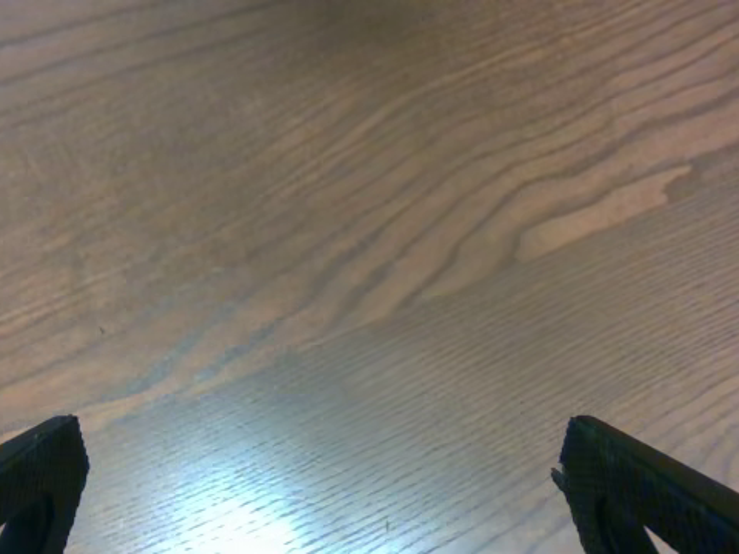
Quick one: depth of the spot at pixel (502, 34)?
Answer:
Approximately 12.5 in.
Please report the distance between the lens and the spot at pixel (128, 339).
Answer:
Approximately 11.5 in.
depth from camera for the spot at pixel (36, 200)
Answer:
Approximately 11.2 in.
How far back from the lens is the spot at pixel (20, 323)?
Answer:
Approximately 11.2 in.
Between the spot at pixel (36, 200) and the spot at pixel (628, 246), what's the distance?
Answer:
Approximately 14.5 in.
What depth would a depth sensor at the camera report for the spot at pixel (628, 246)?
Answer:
Approximately 12.8 in.
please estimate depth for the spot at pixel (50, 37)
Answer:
Approximately 11.2 in.
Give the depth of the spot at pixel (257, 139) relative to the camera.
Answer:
Approximately 11.8 in.
